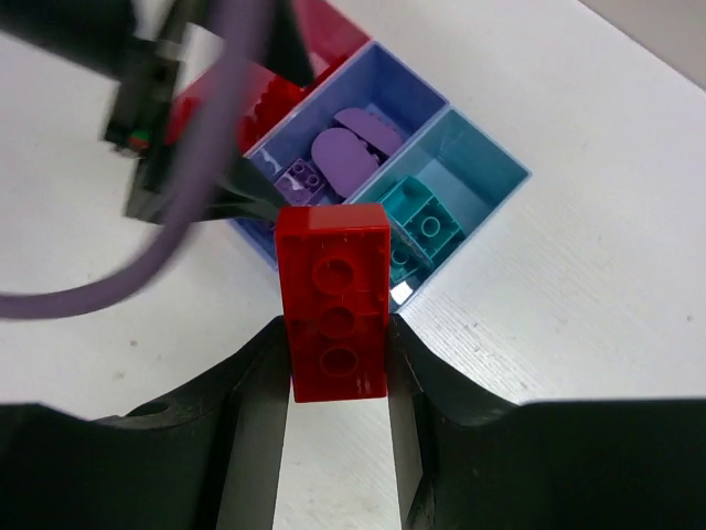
Please determine how far apart pixel column 438, row 351 and pixel column 364, row 445 are. Answer in cm.
About 9.0 cm, straight-line.
Is pixel column 15, row 293 nearer to the camera than pixel column 471, row 394, or the other way round?
Going with pixel column 471, row 394.
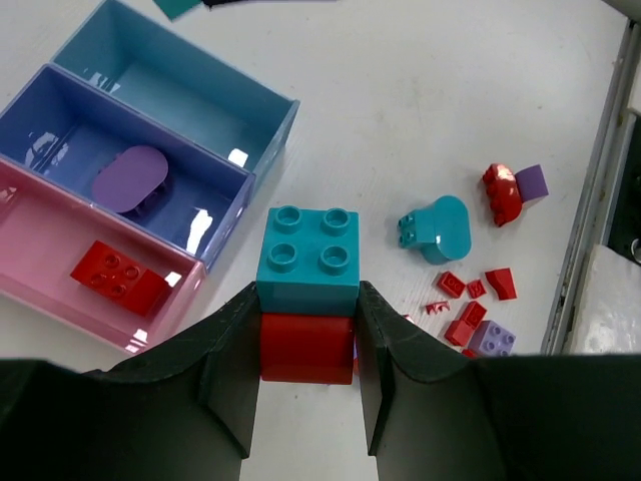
Please determine how far apart pixel column 489, row 262 and pixel column 370, row 125 are. Answer in cm.
About 19.0 cm, straight-line.
Is pixel column 69, row 168 nearer to the camera than pixel column 489, row 262, or the other way round?
Going with pixel column 69, row 168.
